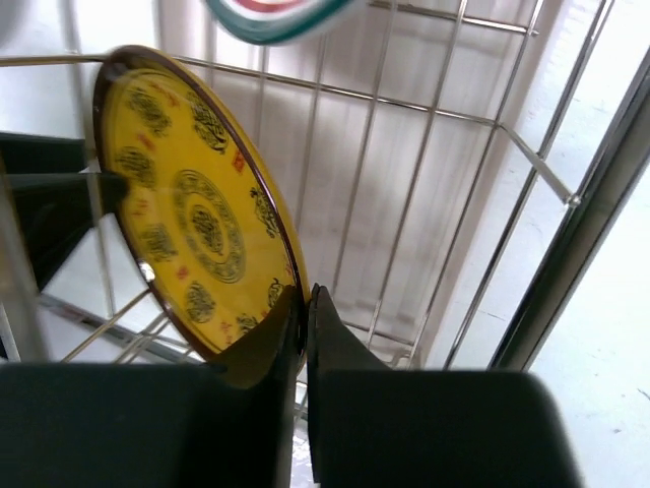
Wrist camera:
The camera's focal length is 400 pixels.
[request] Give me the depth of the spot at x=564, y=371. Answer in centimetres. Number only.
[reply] 26.7
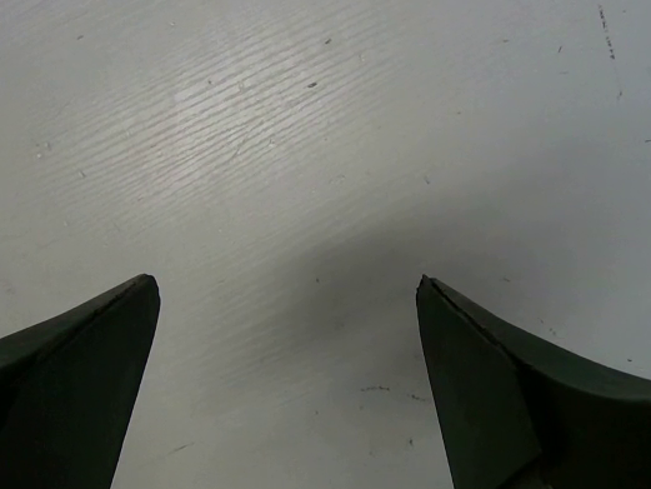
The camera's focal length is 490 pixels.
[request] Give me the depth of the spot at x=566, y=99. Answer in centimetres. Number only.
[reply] 23.9
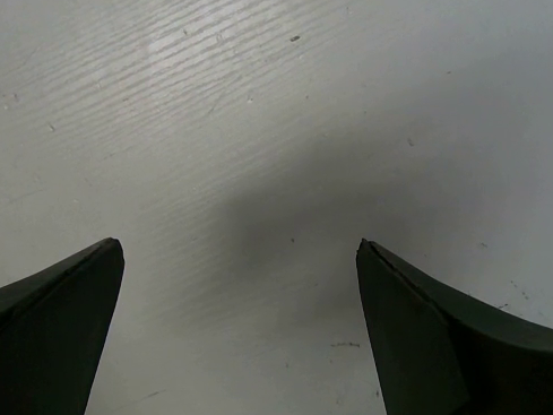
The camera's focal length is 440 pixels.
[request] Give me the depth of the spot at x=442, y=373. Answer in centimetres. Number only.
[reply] 8.5
